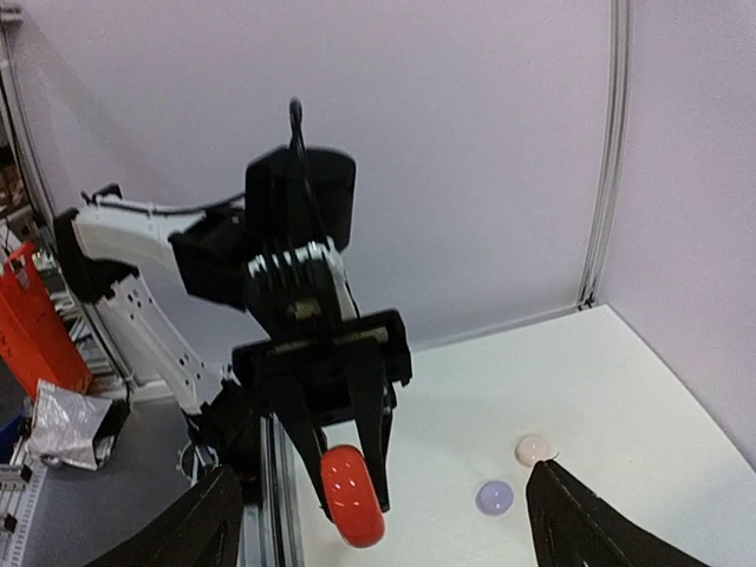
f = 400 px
Query: Hey, is the red case at pixel (352, 496) within 11 cm of your fingertips right now? Yes or no?
Result: Yes
